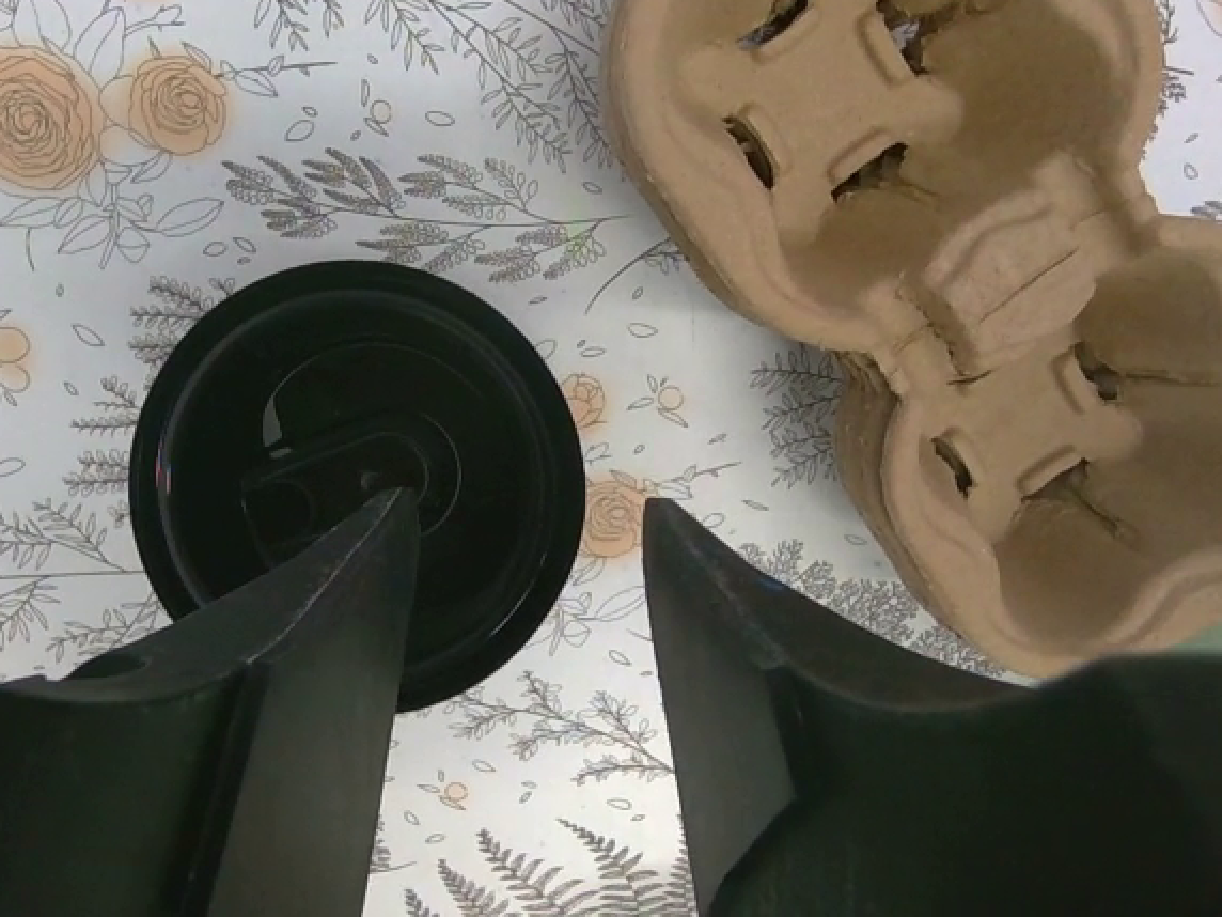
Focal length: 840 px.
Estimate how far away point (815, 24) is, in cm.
20.7
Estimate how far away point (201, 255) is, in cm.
24.3
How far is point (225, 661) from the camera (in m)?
0.074
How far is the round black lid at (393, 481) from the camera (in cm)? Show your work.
Physical size ~ 9.0 cm
Edges: (154, 385), (574, 555)
Size in the image = sqrt((574 - 154)**2 + (555 - 385)**2) = 453 px
Distance from the camera = focal length * physical size / size in the image = 840 * 9.0 / 453 = 16.7 cm
